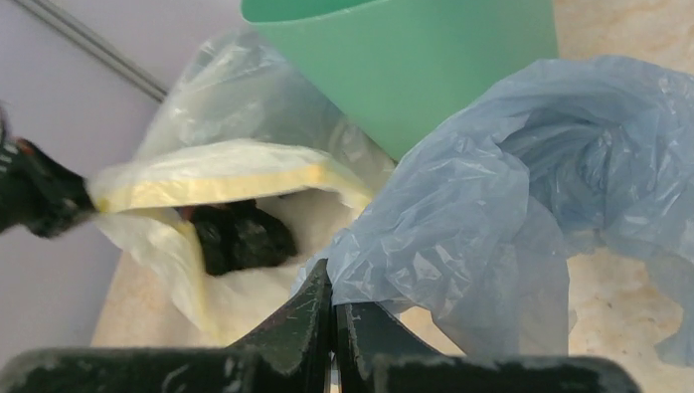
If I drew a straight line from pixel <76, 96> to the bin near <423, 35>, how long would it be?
Roughly 77.9 centimetres.
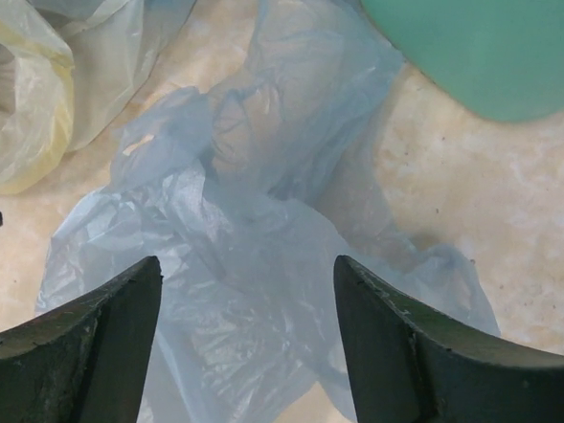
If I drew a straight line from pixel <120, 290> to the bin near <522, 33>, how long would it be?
Roughly 19.4 centimetres.
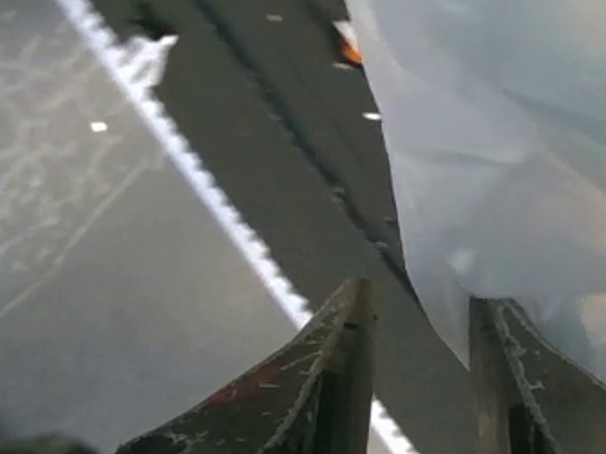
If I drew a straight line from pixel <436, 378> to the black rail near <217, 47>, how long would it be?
Roughly 18.7 centimetres.
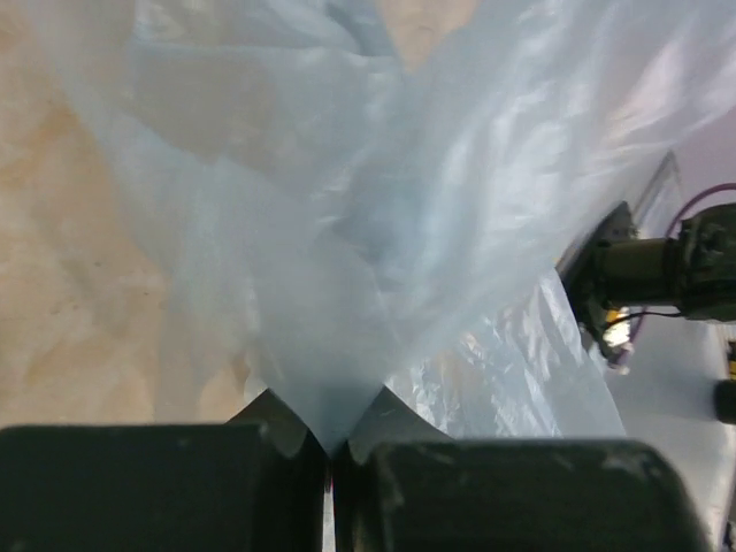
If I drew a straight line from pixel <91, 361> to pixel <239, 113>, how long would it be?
Roughly 12.5 centimetres.
